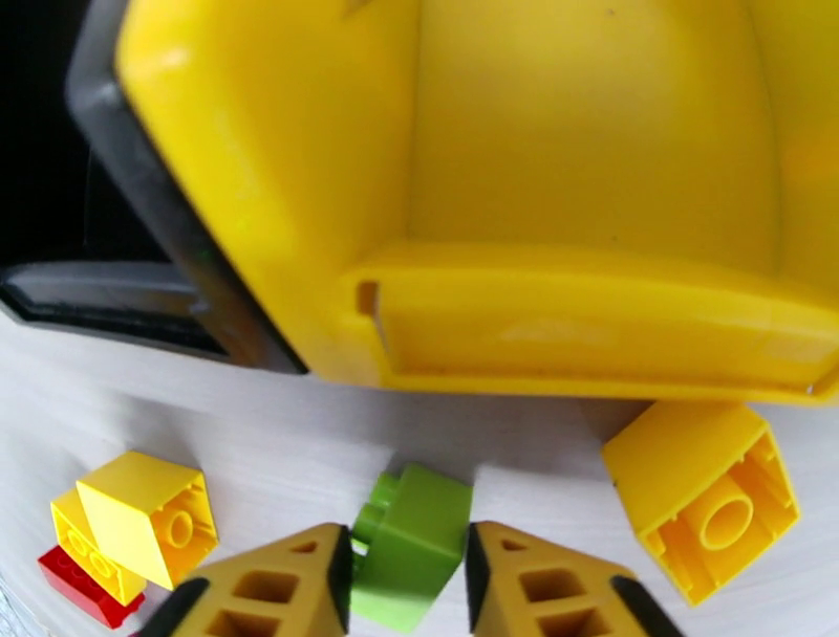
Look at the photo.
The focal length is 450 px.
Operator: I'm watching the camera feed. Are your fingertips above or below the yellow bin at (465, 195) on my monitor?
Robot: below
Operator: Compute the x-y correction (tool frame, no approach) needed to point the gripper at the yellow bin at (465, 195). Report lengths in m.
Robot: right 0.008, then up 0.066
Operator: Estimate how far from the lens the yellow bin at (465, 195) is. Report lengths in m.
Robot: 0.093
